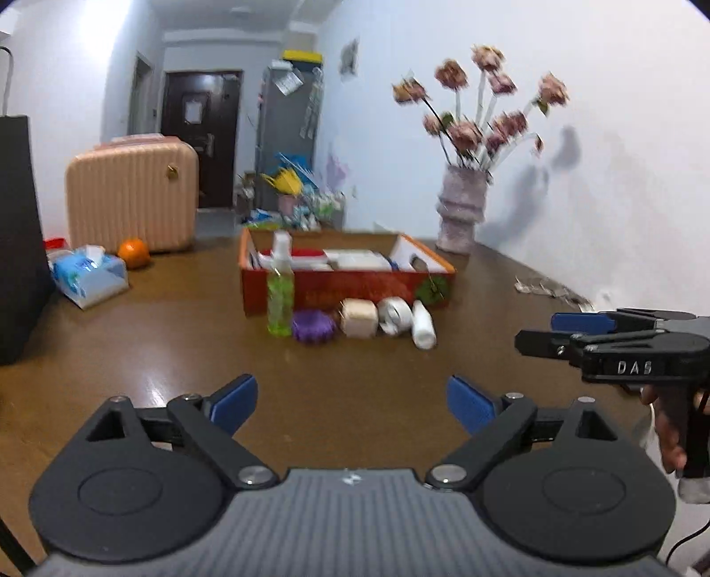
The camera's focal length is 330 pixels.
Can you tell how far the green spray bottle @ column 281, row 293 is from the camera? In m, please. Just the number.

0.383

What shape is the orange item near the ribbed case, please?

Roughly round

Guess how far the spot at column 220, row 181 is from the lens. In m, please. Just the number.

4.303

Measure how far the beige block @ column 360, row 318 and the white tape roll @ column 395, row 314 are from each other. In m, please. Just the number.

0.046

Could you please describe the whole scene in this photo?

A shiny brown table holds an open box with several small items lined up in front of it, along with a tall vase of dried-looking flowers and a ribbed case. A black gripper with blue pads reaches in from the bottom, and a hand holds another black device at the right. Behind the table are white walls and a dark door.

